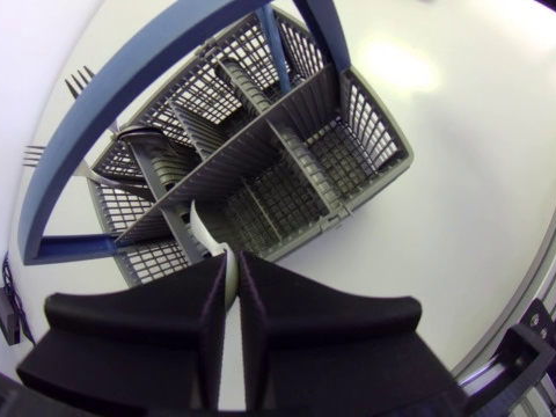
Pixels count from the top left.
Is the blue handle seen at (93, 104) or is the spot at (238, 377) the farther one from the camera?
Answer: The spot at (238, 377)
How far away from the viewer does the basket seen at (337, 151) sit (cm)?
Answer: 24.9 cm
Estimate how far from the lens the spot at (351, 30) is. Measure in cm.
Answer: 24.5 cm
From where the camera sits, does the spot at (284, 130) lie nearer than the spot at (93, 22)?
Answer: Yes
